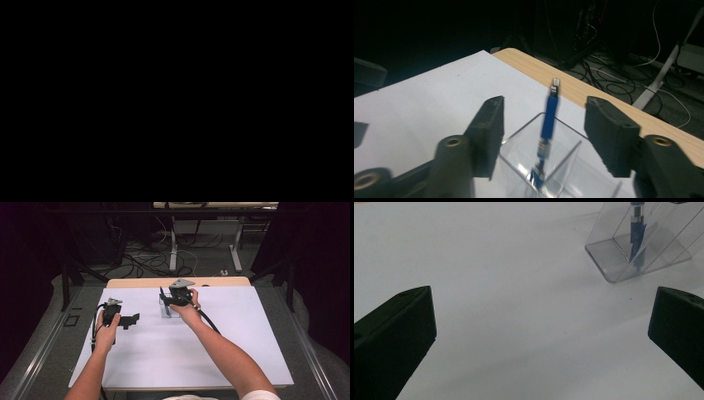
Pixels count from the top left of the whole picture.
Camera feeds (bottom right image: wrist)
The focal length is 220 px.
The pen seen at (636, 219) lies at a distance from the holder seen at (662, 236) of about 3 centimetres.
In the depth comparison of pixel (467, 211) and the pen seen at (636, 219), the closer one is the pen seen at (636, 219).
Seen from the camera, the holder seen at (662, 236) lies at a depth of 18 centimetres.
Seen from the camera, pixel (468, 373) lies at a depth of 18 centimetres.
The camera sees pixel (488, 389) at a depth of 17 centimetres.
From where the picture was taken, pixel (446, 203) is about 27 centimetres away.
